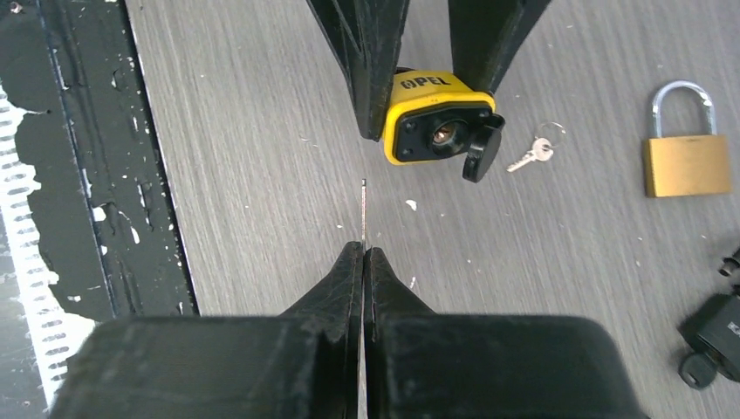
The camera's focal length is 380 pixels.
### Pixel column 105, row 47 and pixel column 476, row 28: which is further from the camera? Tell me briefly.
That's pixel column 105, row 47.

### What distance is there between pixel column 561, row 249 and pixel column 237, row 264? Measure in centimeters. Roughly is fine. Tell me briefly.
Around 27 centimeters, point to point.

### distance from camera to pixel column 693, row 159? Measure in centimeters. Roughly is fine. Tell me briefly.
It's 31 centimeters away.

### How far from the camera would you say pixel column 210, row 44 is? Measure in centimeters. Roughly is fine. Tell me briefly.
Depth: 31 centimeters.

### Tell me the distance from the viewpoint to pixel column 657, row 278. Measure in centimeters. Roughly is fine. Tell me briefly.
Its depth is about 33 centimeters.

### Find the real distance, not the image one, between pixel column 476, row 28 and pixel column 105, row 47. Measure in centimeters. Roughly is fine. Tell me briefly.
It's about 31 centimeters.

